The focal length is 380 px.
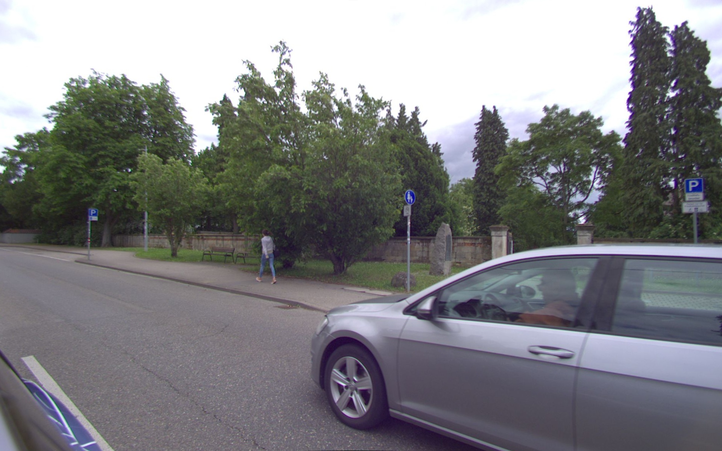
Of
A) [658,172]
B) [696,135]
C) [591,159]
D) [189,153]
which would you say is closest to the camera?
[658,172]

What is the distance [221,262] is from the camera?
76.0ft

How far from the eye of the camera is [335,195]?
1195 centimetres

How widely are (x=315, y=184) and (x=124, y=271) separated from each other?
42.8 feet

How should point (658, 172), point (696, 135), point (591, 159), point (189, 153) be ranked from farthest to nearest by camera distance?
1. point (189, 153)
2. point (591, 159)
3. point (696, 135)
4. point (658, 172)

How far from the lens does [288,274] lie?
14999 millimetres

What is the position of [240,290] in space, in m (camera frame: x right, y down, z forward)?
(-3.61, 2.02, 11.84)

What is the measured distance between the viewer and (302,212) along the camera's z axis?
36.7 ft

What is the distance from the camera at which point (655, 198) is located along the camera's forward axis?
27.0 m

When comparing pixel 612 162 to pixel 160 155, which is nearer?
pixel 612 162

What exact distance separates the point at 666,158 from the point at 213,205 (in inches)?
1253

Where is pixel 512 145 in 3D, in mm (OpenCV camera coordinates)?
(16675, -8170, 39843)

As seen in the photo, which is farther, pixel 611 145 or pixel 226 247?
pixel 611 145

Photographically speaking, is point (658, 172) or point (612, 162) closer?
point (658, 172)

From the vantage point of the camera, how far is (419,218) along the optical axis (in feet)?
61.1

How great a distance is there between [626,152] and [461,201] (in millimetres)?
19467

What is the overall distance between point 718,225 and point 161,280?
34.5 metres

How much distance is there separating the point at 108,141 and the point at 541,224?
150ft

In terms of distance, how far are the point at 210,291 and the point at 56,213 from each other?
4176cm

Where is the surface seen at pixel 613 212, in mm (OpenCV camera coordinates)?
(25055, -1104, 36377)

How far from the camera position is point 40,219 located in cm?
4774

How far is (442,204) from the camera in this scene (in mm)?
19658

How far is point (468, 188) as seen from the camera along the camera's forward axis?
2606 inches
